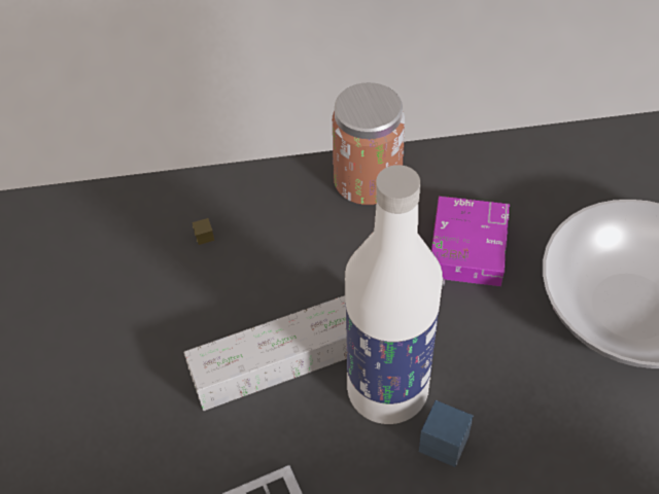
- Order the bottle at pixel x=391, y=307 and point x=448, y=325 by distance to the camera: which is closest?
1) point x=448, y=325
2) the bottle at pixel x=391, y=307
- 2
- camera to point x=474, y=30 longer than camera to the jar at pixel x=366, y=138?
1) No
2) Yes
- 2
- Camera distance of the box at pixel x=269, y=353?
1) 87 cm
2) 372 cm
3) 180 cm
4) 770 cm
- 1
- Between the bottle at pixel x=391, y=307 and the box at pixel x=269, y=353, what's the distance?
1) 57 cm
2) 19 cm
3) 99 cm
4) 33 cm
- 2
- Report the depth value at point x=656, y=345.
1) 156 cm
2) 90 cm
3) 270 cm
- 2
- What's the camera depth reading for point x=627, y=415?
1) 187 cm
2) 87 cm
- 2
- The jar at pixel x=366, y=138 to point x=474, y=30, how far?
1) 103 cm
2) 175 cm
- 2
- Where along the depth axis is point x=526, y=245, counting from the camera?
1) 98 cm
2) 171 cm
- 1
